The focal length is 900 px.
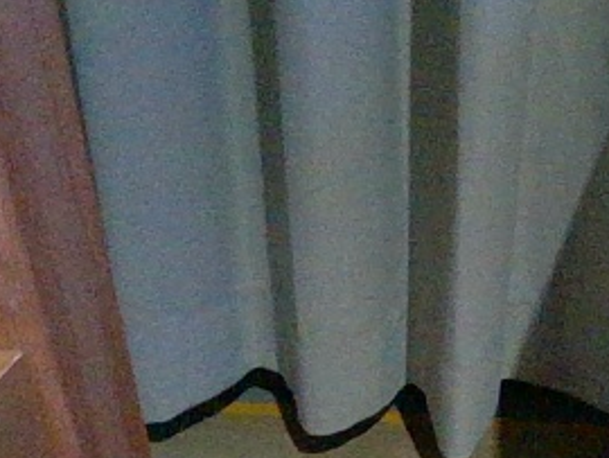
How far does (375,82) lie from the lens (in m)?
0.700

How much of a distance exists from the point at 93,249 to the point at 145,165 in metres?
0.361

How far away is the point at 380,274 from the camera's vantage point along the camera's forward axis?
79.1 centimetres

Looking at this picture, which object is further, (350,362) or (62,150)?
(350,362)

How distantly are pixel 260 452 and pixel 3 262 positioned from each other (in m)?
0.610

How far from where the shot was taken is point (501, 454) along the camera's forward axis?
2.840ft

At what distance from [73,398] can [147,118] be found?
39.5cm

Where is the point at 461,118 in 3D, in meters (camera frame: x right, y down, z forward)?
(0.120, -0.084, 0.690)

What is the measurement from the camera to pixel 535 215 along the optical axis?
2.525 feet

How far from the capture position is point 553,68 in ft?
2.298

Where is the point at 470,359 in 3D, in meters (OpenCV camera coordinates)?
(0.148, 0.117, 0.793)

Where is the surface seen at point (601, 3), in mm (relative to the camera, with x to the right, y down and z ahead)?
(223, -170, 672)

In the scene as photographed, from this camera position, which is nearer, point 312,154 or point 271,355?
point 312,154

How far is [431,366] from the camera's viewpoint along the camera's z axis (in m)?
0.831

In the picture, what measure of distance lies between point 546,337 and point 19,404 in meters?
0.591

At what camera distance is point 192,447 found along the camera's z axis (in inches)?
36.22

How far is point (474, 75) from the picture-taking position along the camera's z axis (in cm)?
66.9

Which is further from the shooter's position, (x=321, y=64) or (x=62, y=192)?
(x=321, y=64)

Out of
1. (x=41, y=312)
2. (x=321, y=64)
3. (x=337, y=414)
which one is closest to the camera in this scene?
(x=41, y=312)

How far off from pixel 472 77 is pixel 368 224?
0.155m

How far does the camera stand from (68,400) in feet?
1.209

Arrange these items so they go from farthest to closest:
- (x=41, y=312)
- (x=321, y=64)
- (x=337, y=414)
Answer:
1. (x=337, y=414)
2. (x=321, y=64)
3. (x=41, y=312)

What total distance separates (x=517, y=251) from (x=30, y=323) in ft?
1.741
